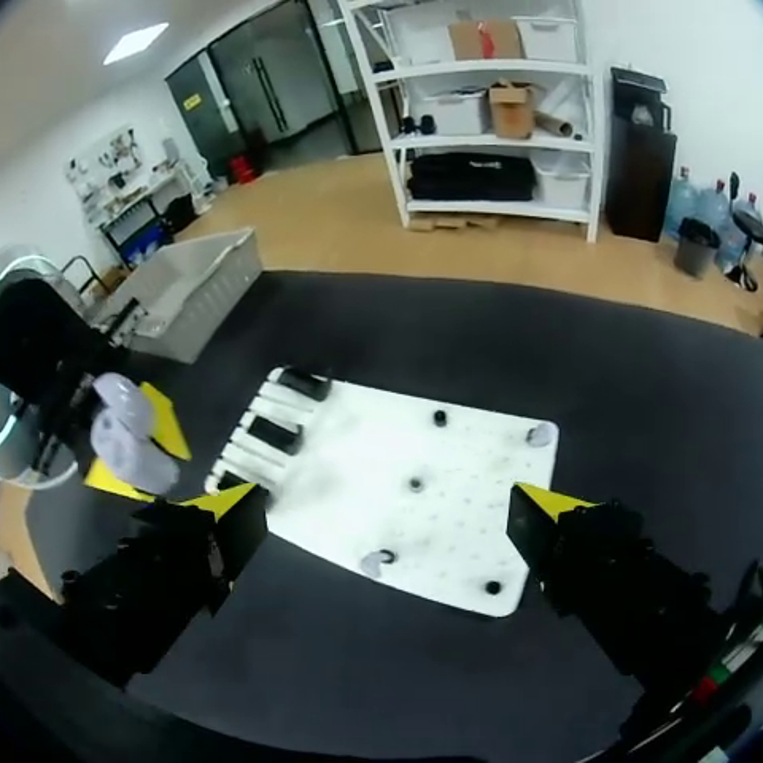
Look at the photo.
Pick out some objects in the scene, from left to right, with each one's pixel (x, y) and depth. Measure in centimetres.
white storage box: [186, 291]; 57.6 cm
white perforated board: [426, 482]; 25.3 cm
white storage box: [461, 112]; 126.6 cm
cardboard box: [512, 108]; 111.7 cm
white metal shelf: [534, 209]; 157.1 cm
white metal shelf: [541, 139]; 122.7 cm
white storage box: [563, 177]; 137.9 cm

